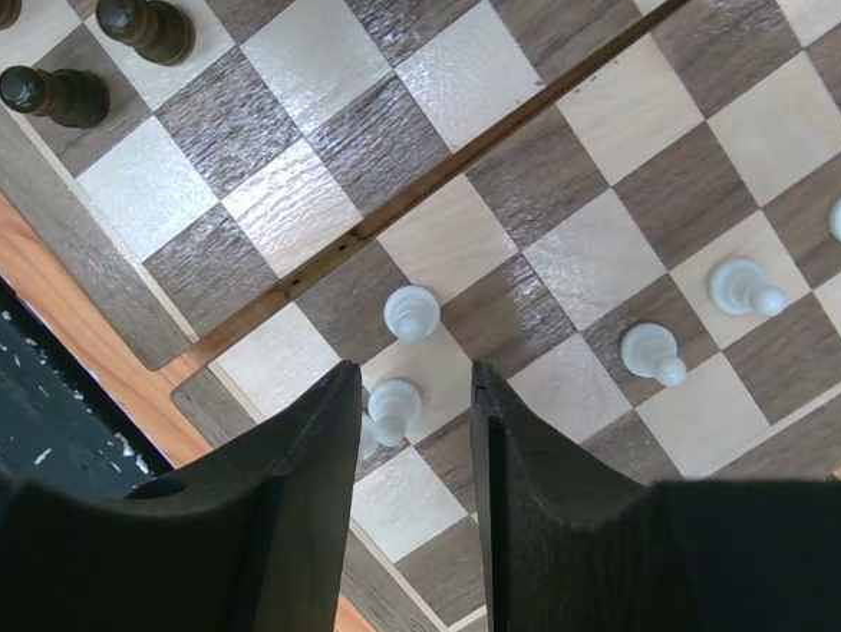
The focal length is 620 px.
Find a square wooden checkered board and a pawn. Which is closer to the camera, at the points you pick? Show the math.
Square wooden checkered board: pixel (688, 163), depth: about 16.9 cm
Pawn: pixel (147, 25), depth: about 14.5 cm
Depths: 14.5 < 16.9
Answer: pawn
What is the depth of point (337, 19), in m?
0.164
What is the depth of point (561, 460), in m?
0.085
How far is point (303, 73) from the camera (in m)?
0.167
